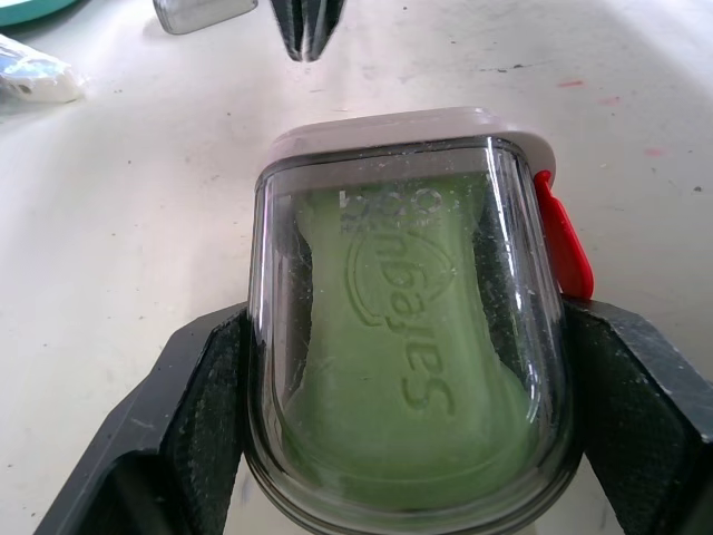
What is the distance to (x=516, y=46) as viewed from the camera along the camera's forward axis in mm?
223

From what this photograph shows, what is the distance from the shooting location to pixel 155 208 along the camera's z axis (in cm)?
18.3

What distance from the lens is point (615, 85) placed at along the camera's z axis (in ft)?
0.627

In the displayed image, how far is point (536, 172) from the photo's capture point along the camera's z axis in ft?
0.333

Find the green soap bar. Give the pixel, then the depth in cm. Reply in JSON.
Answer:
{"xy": [408, 368], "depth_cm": 7.7}

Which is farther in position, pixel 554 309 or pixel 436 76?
pixel 436 76

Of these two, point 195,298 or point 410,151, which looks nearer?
point 410,151

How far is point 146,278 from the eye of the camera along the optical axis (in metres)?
0.159

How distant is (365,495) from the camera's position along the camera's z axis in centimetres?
7.0

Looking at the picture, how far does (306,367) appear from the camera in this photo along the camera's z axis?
0.262ft

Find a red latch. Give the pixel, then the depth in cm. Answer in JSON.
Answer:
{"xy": [562, 251], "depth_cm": 9.4}

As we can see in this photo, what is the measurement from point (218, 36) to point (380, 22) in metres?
0.107

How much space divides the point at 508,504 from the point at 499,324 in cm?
2.9

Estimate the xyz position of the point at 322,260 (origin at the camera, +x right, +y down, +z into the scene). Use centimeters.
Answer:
(-0.7, -0.2, 8.8)

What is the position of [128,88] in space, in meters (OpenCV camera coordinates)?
(-0.137, -0.107, 0.258)

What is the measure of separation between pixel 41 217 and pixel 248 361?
6.49 inches

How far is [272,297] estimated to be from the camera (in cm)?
8.8

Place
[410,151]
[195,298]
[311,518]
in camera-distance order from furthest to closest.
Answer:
1. [195,298]
2. [410,151]
3. [311,518]

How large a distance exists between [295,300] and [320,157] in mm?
33
